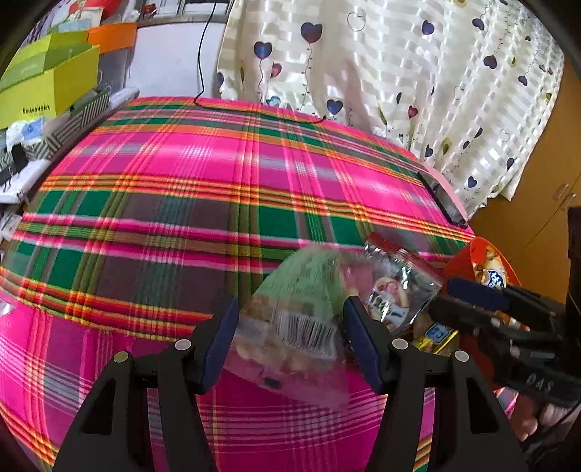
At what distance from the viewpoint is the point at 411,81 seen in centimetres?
45.4

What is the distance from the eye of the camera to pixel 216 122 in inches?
12.43

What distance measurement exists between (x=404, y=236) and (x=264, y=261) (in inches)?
7.49

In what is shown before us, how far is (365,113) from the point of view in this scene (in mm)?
500

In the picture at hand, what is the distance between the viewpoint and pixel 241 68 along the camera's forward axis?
416 mm

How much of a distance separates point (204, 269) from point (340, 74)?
0.546m

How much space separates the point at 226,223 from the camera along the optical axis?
7.57 inches

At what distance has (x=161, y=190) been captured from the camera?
7.62 inches

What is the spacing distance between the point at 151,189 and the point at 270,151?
169 mm

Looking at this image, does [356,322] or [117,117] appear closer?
[356,322]

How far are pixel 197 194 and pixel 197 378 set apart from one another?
181 mm

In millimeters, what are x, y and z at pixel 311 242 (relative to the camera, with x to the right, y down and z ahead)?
(21, -1, 207)

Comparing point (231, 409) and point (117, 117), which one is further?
point (117, 117)

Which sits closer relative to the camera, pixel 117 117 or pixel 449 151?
pixel 117 117

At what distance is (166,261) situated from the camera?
152 mm

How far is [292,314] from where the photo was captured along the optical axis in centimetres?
10.0

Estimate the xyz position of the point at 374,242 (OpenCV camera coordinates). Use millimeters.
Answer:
(59, -1, 145)

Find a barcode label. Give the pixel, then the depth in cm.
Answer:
(307, 333), 9.8 cm
